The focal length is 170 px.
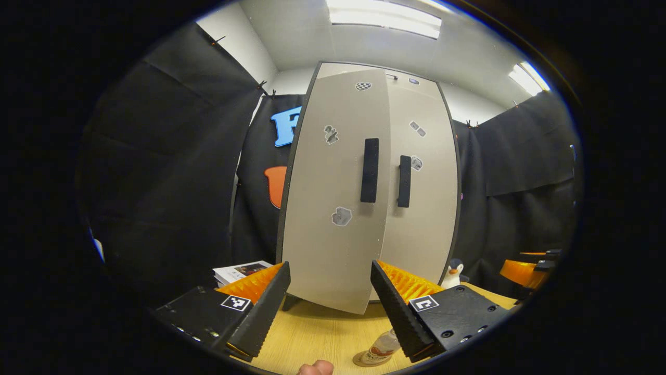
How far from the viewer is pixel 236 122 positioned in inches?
33.81

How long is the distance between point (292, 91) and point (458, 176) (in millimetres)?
1910

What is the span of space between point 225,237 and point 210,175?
0.455 meters

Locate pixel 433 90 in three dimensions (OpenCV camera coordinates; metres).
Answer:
(0.387, -0.429, 0.439)

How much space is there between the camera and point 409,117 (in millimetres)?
412

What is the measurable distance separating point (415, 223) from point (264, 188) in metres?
0.898

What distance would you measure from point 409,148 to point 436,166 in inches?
3.83

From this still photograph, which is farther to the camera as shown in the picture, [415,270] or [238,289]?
[415,270]

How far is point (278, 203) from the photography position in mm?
994

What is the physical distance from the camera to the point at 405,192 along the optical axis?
36.4 cm

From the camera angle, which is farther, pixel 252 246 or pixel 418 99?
pixel 252 246

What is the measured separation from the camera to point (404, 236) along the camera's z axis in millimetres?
379

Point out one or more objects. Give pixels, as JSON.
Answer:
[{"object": "bottle", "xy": [382, 346]}, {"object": "coaster", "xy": [364, 360]}, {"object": "toy penguin", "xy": [454, 272]}]

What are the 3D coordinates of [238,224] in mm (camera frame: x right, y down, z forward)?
(-629, 261, 966)

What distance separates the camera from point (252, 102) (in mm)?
962

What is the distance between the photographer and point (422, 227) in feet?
1.246

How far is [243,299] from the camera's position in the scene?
0.225 feet

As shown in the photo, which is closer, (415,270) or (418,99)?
(415,270)
